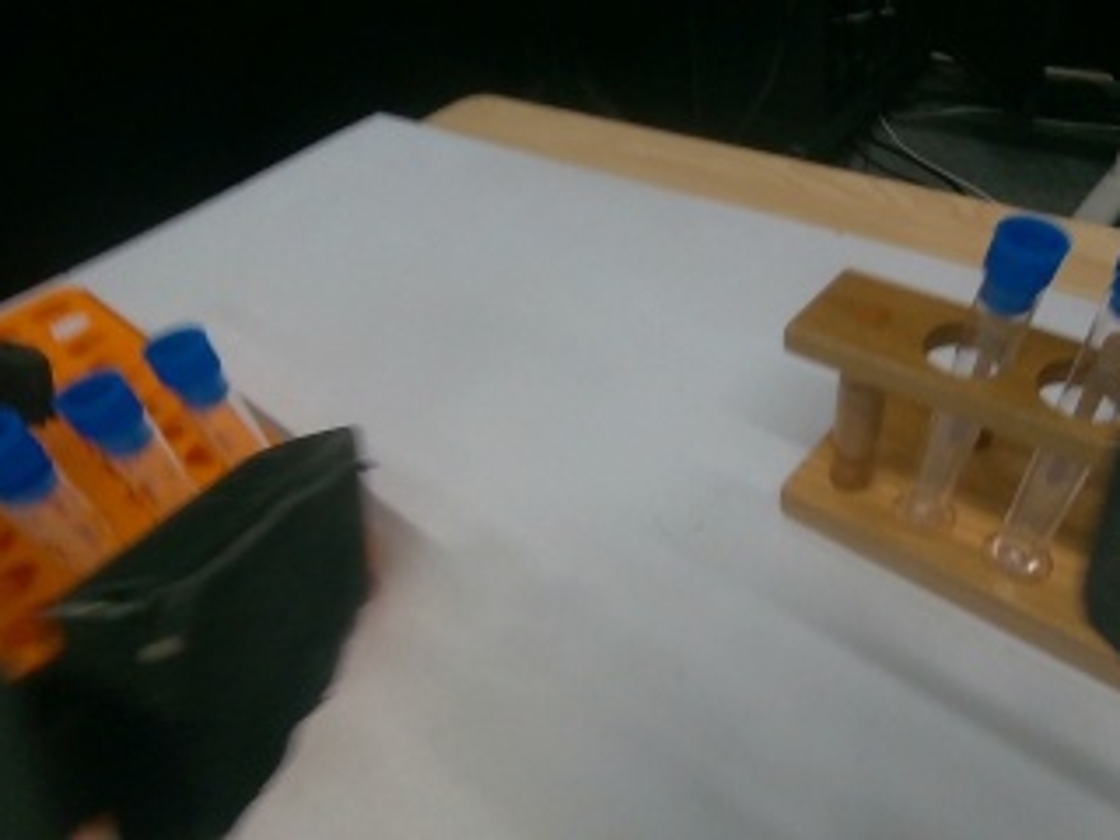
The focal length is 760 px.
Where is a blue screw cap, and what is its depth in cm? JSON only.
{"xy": [180, 358], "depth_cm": 19.5}
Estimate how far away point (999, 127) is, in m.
1.77
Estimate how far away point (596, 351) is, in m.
0.35
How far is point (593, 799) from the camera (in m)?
0.21
